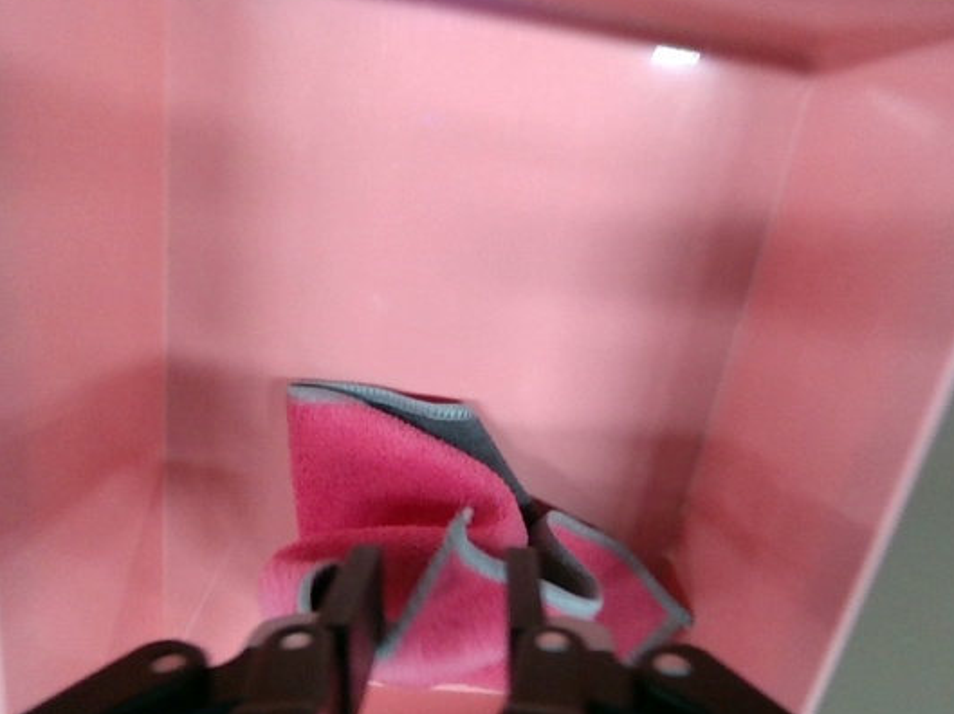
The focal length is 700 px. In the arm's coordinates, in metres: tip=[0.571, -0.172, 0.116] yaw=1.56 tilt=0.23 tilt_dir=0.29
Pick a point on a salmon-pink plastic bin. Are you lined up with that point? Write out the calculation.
Salmon-pink plastic bin: at (666, 184)
Spot straight below the gripper: (442, 390)
Gap right in the image ≈ 0.084 m
Gap up in the image ≈ 0.079 m
Image right, in the arm's axes = (cos(yaw), sin(yaw)) = (cos(1.56), sin(1.56)) = (0.011, 1.000)
Image up, in the arm's axes = (-sin(yaw), cos(yaw)) = (-1.000, 0.011)
Move = gap right × image right + gap up × image up = 0.084 × (0.011, 1.000) + 0.079 × (-1.000, 0.011) = (-0.078, 0.085) m
New position = tip + move = (0.571, -0.172) + (-0.078, 0.085) = (0.493, -0.087) m
Distance to move = √((-0.078)² + 0.085²) = 0.115 m
Lined up (within 0.02 m)? 0.115 ≥ 0.02, so no
